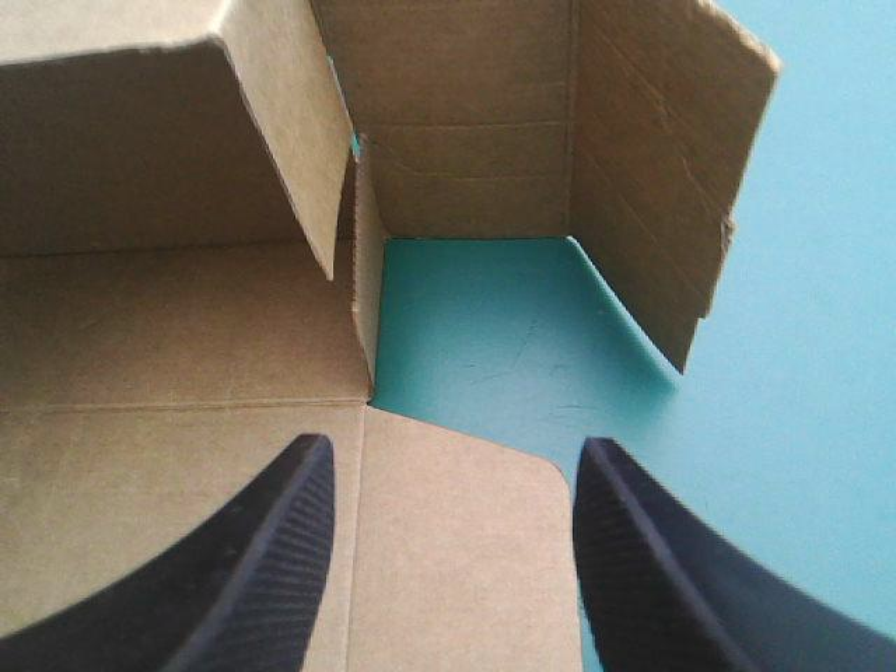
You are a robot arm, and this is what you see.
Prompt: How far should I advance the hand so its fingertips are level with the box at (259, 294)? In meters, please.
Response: Around 0.247 m forward.

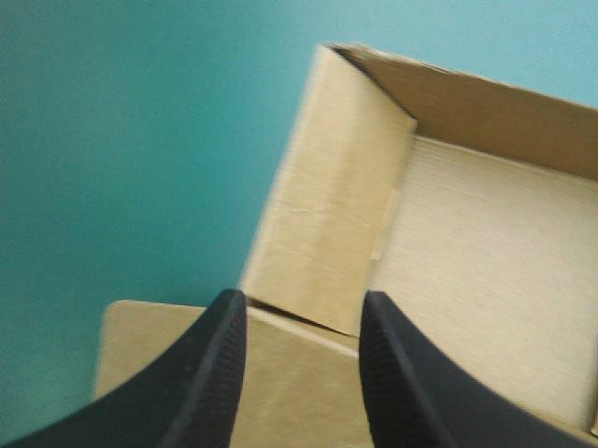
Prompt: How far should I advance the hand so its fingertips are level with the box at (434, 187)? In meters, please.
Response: Around 0.244 m forward.

